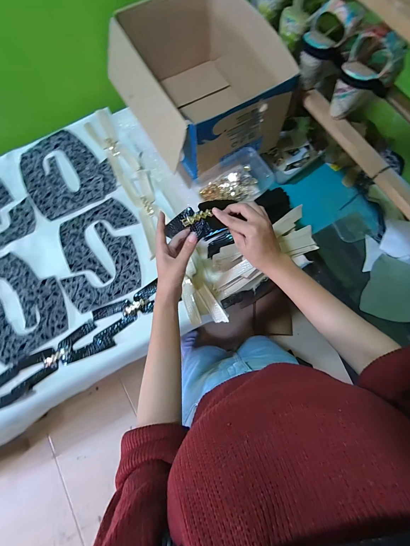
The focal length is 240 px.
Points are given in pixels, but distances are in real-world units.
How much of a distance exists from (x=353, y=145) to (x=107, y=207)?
22.24 inches

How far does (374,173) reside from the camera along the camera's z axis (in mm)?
490

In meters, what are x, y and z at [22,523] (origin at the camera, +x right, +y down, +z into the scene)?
(-0.769, 1.060, 1.028)

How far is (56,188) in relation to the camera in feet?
2.026

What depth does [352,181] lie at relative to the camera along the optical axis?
740mm

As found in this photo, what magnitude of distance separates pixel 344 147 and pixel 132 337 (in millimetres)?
615

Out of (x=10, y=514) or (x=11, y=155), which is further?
(x=10, y=514)

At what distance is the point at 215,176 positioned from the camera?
60.4 cm

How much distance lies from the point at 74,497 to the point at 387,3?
5.763ft

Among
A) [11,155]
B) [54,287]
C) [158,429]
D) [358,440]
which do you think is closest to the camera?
[358,440]

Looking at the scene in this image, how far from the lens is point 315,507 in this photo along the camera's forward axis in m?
0.163

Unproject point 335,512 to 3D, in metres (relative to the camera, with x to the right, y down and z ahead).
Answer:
(0.086, 0.157, 0.160)

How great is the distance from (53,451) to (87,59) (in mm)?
1517

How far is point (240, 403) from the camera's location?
0.794ft

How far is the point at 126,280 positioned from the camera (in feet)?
1.872

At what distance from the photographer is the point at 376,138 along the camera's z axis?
72.1 centimetres

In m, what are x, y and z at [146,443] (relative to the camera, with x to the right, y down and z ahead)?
(-0.071, 0.206, 0.294)

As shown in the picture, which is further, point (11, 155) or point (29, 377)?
point (11, 155)

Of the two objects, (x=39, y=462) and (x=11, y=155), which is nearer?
(x=11, y=155)

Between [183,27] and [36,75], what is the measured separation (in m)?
0.429

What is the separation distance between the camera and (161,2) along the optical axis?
1.784ft

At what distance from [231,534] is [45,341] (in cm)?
53.4

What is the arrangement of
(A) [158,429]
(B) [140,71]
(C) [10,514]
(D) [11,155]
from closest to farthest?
(A) [158,429]
(B) [140,71]
(D) [11,155]
(C) [10,514]
